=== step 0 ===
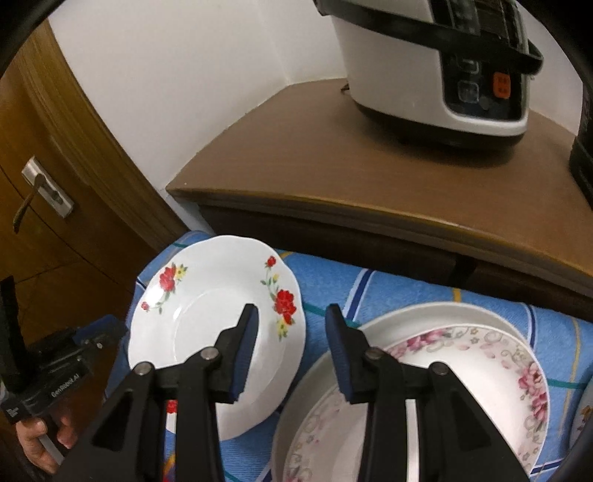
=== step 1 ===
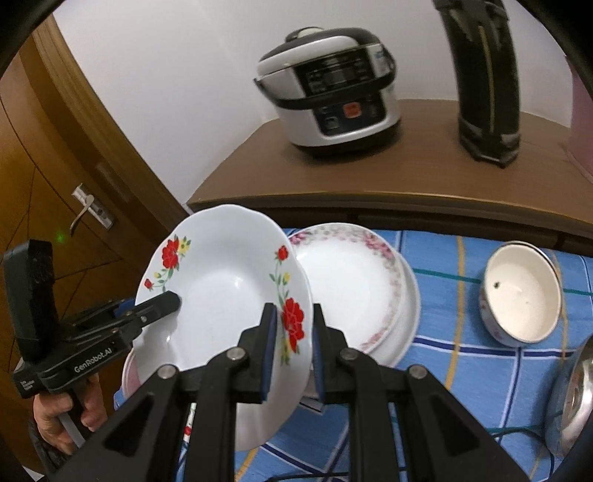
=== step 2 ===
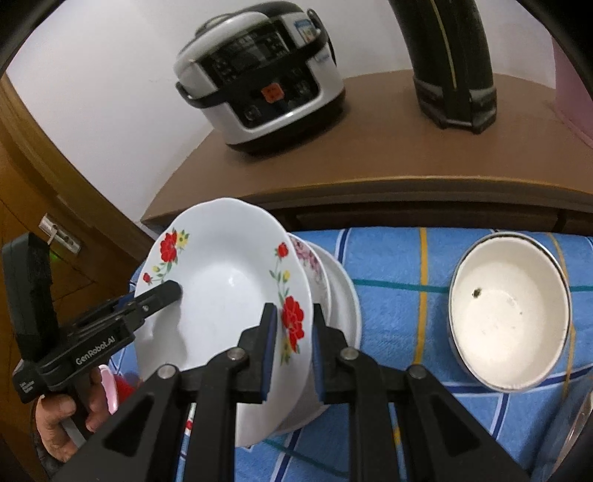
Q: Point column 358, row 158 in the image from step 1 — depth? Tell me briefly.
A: The depth is 12.7 inches.
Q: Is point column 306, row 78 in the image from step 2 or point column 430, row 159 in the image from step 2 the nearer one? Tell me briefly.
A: Point column 430, row 159 in the image from step 2, it seems.
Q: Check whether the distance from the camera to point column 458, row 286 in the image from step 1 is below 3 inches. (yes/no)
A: no
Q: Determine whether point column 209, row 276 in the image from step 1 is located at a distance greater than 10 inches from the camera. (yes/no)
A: no
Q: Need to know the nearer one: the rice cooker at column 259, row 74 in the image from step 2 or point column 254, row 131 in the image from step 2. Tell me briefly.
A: The rice cooker at column 259, row 74 in the image from step 2.
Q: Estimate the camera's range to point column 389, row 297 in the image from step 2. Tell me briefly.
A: 6.5 inches from the camera.
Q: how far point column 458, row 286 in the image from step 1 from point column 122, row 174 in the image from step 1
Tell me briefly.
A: Roughly 22.0 inches.
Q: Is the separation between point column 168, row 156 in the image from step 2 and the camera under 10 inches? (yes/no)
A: no
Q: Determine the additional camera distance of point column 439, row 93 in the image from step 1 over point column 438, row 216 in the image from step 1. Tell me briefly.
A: My estimate is 4.6 inches.
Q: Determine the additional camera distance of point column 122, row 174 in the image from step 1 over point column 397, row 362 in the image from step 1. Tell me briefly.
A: About 6.4 inches.
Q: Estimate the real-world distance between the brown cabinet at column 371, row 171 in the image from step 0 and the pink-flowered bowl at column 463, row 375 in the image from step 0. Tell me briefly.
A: 6.8 inches
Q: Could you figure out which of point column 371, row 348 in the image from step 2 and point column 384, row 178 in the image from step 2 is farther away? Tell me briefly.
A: That would be point column 384, row 178 in the image from step 2.
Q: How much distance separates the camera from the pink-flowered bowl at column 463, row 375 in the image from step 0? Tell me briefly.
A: It's 3.8 inches away.
